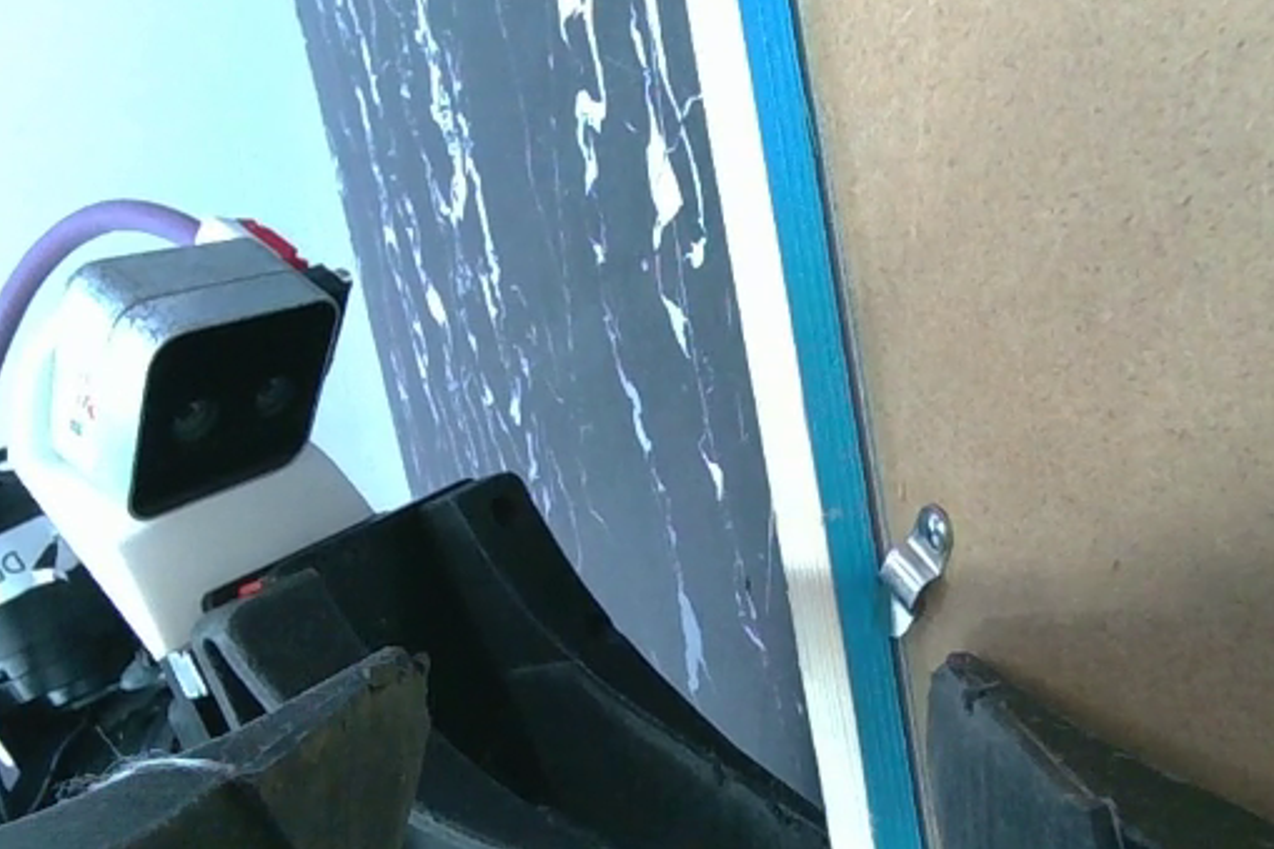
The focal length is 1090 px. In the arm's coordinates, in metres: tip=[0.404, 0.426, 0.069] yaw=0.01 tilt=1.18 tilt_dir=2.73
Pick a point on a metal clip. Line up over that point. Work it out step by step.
Metal clip: at (912, 569)
Spot straight below the gripper: (837, 633)
Offset right in the image ~ 0.006 m
Offset up in the image ~ 0.013 m
Image right, in the arm's axes = (cos(yaw), sin(yaw)) = (cos(0.01), sin(0.01)) = (1.000, 0.010)
Image up, in the arm's axes = (-sin(yaw), cos(yaw)) = (-0.010, 1.000)
Move = offset right * image right + offset up * image up = 0.006 * (1.000, 0.010) + 0.013 * (-0.010, 1.000) = (0.006, 0.013) m
Target = tip + move = (0.404, 0.426) + (0.006, 0.013) = (0.410, 0.439) m
Length of the move = sqrt(0.006**2 + 0.013**2) = 0.014 m
Already lined up (within 0.02 m)? 0.014 < 0.02, so yes
